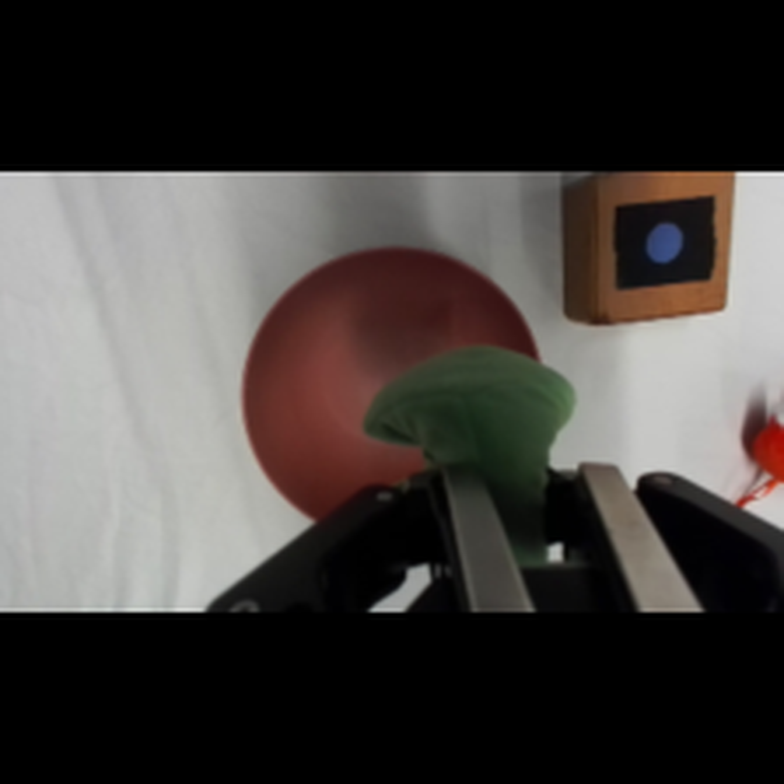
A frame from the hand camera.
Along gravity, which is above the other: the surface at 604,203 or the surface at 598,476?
the surface at 598,476
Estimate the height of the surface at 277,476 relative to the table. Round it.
6 centimeters
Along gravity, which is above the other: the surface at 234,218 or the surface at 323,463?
the surface at 323,463
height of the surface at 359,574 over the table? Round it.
21 centimeters
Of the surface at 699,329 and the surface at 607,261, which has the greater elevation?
the surface at 607,261
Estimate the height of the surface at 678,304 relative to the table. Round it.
4 centimeters
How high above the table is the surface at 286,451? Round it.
4 centimeters
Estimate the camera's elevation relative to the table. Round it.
30 centimeters
